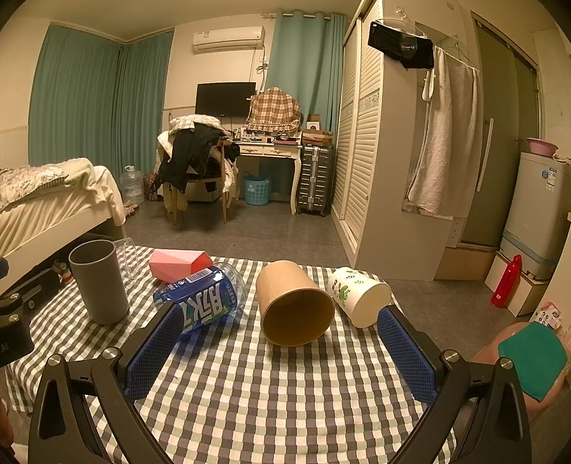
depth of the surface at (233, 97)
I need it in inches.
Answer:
93.0 inches
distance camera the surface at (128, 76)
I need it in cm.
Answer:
232.0 centimetres
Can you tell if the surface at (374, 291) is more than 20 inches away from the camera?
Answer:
No
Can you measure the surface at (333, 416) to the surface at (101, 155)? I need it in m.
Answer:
3.801 metres
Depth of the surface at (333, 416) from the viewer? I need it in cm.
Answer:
17.0 centimetres
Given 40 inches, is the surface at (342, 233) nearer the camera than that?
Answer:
No
